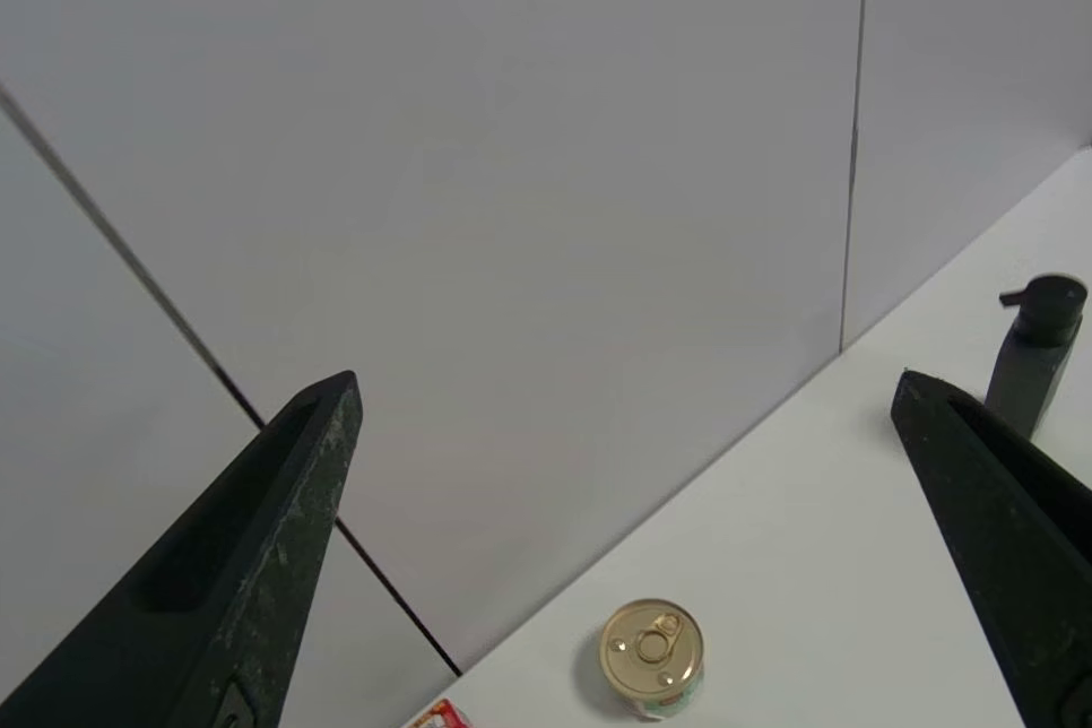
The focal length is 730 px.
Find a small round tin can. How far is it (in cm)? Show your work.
Position in the image: (650, 642)
Endpoints: (651, 599), (651, 719)
Size in the image = 719 - 599 = 120 px
Actual size ~ 7.2 cm
Depth = focal length * actual size / size in the image = 730 * 7.2 / 120 = 43.8 cm
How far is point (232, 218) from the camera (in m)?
0.276
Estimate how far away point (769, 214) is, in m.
0.477
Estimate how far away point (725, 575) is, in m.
0.521
